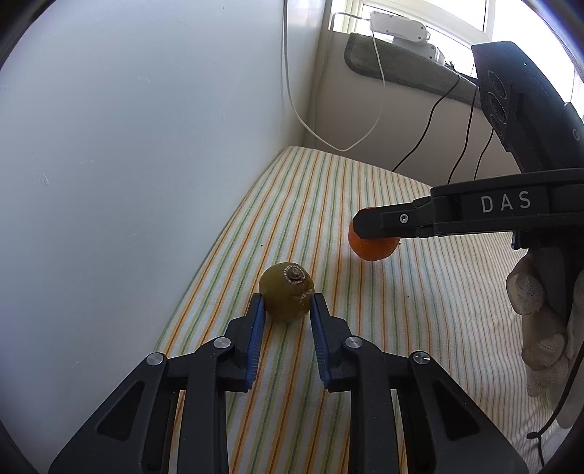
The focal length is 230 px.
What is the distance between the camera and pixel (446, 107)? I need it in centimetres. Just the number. 27.8
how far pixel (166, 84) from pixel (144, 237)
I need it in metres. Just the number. 0.067
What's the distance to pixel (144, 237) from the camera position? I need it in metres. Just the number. 0.086
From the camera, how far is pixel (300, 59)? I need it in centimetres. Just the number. 22.1
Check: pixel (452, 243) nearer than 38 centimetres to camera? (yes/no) Yes
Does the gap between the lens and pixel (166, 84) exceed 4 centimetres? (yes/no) Yes
